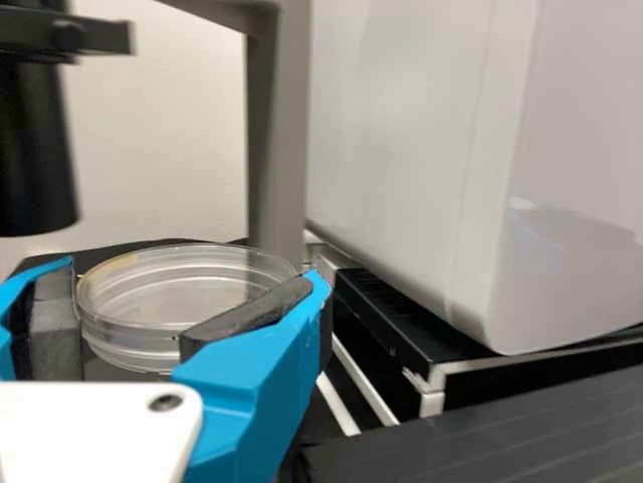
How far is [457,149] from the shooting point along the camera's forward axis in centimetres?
28.8

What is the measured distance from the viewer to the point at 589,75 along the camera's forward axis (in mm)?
260

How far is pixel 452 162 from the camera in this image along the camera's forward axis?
0.29 metres

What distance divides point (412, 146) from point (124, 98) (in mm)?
516

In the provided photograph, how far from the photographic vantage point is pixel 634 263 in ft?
1.09

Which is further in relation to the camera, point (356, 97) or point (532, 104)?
point (356, 97)

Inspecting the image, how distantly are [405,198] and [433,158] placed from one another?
0.04 meters

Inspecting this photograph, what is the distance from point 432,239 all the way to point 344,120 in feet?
0.53

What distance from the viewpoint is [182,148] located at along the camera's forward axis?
0.73 meters

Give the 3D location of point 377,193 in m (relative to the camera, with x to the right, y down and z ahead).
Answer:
(0.050, -0.037, 0.379)

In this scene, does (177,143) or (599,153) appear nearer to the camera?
(599,153)

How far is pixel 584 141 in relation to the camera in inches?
10.79

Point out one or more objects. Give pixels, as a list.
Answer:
- petri dish (141, 327)

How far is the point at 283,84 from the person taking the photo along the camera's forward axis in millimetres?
252

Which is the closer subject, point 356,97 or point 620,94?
point 620,94

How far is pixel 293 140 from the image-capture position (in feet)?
0.86

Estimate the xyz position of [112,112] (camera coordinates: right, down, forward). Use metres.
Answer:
(-0.306, -0.187, 0.675)

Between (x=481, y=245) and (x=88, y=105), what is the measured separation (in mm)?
611
